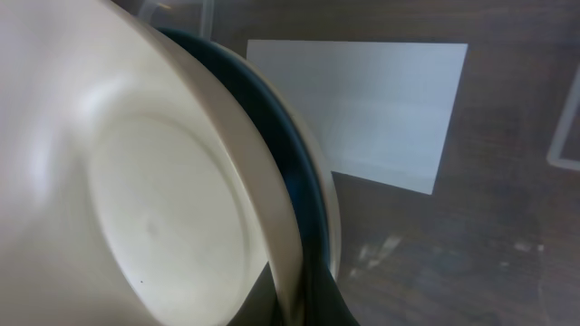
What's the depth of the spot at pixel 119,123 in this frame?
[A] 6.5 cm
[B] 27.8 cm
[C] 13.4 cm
C
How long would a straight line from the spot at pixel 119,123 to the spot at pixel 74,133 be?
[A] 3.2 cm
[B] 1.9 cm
A
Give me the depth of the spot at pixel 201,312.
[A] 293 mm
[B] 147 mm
B
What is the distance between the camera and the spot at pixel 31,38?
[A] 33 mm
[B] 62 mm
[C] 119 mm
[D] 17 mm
C
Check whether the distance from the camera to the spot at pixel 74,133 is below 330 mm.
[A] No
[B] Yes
B
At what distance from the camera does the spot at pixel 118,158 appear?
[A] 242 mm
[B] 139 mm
B
